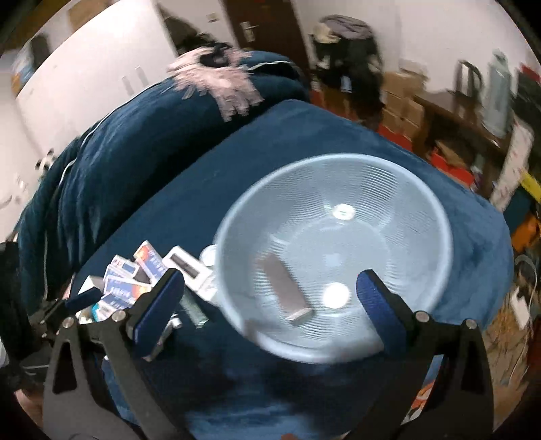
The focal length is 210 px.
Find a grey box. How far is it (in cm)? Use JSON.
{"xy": [284, 288], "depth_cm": 23.8}
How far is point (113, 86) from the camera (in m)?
1.090
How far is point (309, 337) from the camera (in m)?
0.187
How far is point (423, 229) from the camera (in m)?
0.186
